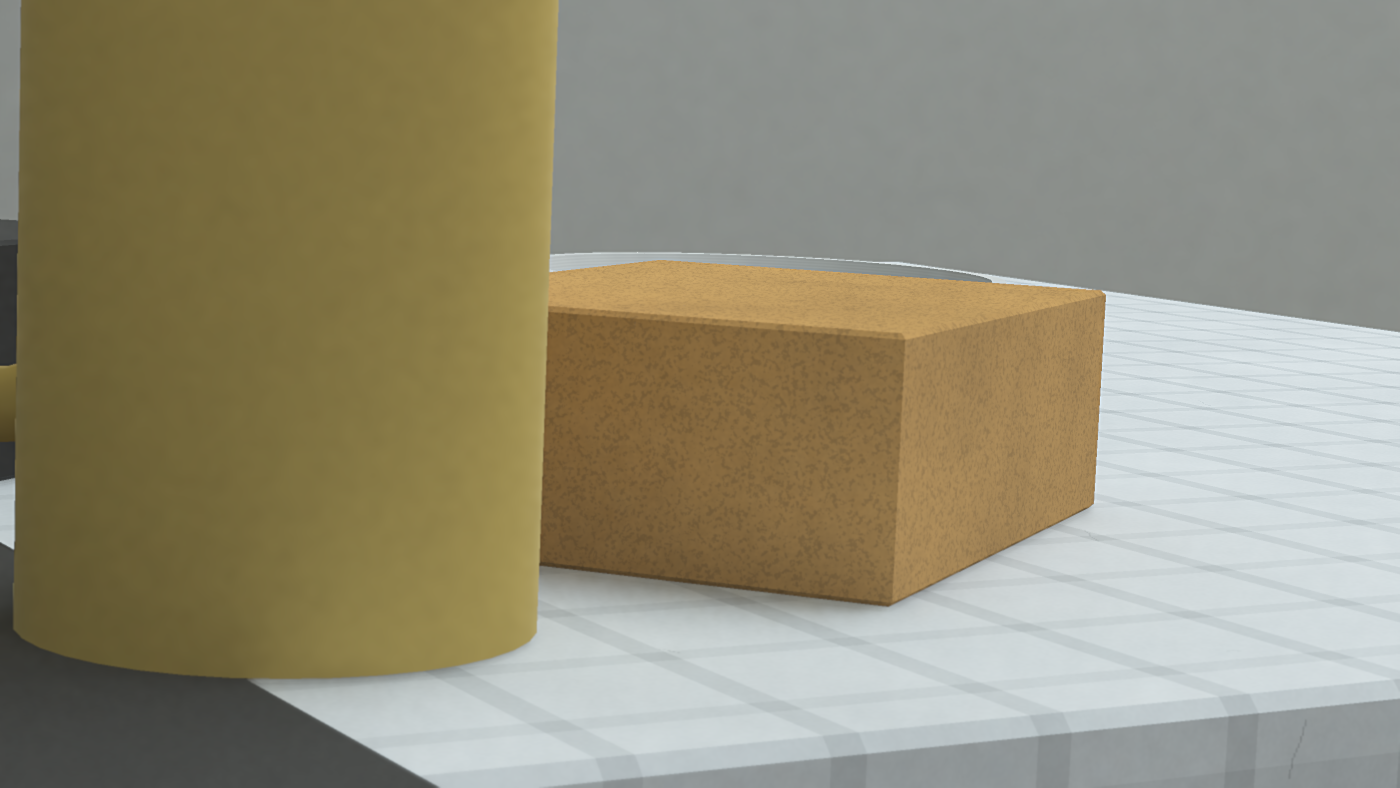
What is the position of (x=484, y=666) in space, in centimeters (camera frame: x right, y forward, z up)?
(-2.6, 33.5, -3.3)

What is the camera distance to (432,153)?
0.32 meters

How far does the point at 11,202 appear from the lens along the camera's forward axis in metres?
3.60

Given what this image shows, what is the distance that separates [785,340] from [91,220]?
0.11 meters

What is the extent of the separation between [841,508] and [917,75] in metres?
3.24

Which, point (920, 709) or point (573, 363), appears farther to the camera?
point (573, 363)

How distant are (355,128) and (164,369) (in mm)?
36

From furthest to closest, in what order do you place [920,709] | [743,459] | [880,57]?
1. [880,57]
2. [743,459]
3. [920,709]

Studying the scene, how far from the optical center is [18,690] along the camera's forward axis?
0.31 meters

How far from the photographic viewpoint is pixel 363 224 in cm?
31.8

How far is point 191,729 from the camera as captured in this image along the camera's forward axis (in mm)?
296

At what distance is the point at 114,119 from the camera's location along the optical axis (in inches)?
12.52

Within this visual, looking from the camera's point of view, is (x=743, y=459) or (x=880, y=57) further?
(x=880, y=57)

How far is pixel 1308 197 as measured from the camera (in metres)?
3.60

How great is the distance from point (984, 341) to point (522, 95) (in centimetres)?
10.6

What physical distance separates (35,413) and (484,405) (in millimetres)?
55

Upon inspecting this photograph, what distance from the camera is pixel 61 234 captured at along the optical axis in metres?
0.33

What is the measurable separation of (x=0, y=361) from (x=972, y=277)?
0.726ft

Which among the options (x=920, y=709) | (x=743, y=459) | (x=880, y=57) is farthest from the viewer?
(x=880, y=57)

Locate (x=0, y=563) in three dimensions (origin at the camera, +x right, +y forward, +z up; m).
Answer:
(-0.099, 0.387, -0.024)

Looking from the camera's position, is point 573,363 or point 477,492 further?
point 573,363

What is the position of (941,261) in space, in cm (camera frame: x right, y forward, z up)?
(31.8, 360.7, 17.5)

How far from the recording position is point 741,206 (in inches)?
141.68
